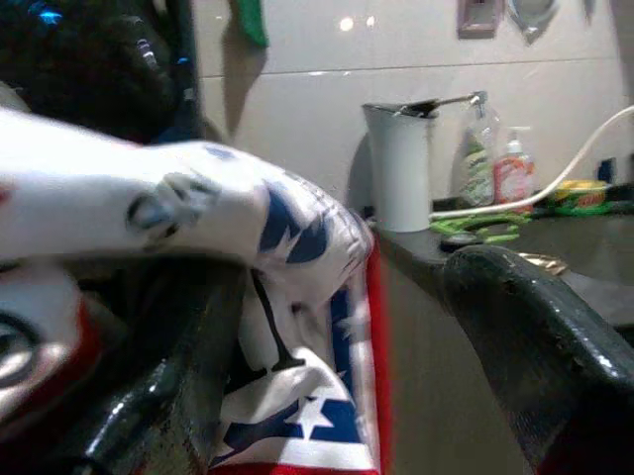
Q: Give the depth of the spot at pixel x=609, y=280 relative to the camera. (Unit: millimetres)
A: ~475 mm
Q: So which is further, the spot at pixel x=398, y=48 or the spot at pixel x=156, y=191?
A: the spot at pixel x=398, y=48
Q: Report the depth value at the spot at pixel x=267, y=22. (Unit: millimetres)
A: ~791 mm
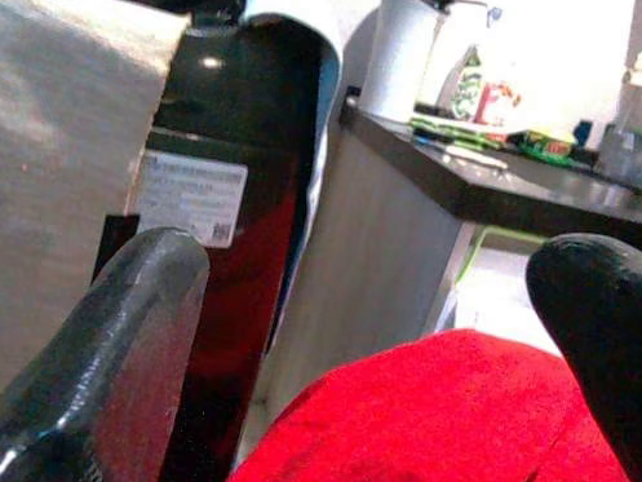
Q: Give the depth of the spot at pixel x=596, y=322 relative to the camera. (Unit: millimetres)
A: ~83 mm
Q: So which is further, the spot at pixel x=53, y=119 or the spot at pixel x=283, y=221?
A: the spot at pixel x=283, y=221
Q: Report the depth value at the spot at pixel x=109, y=275. (Unit: millimetres)
A: ~78 mm
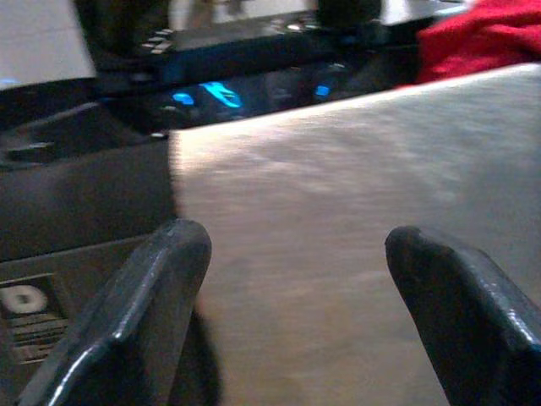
Q: Give the depth of the spot at pixel x=40, y=342 relative to the camera. (Unit: millimetres)
A: ~237 mm
Q: So which is further, the spot at pixel x=101, y=216 or the spot at pixel x=331, y=306?
A: the spot at pixel x=331, y=306
Q: Report the depth value at the spot at pixel x=340, y=186. (Unit: millimetres)
A: ~229 mm
